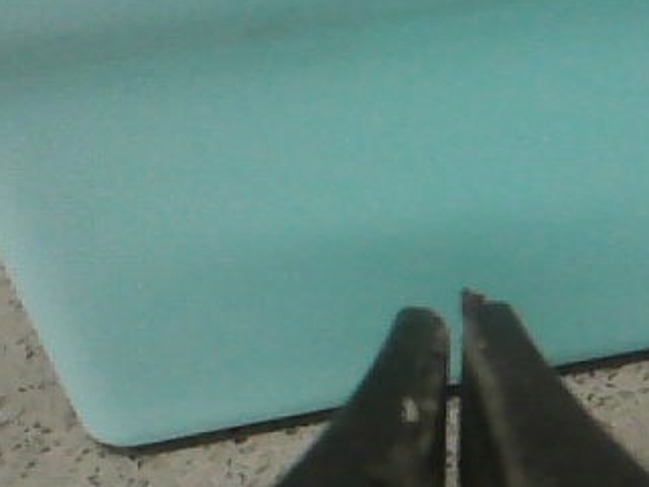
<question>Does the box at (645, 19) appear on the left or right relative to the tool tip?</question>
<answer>right</answer>
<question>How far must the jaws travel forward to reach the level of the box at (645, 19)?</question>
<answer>6.7 cm</answer>
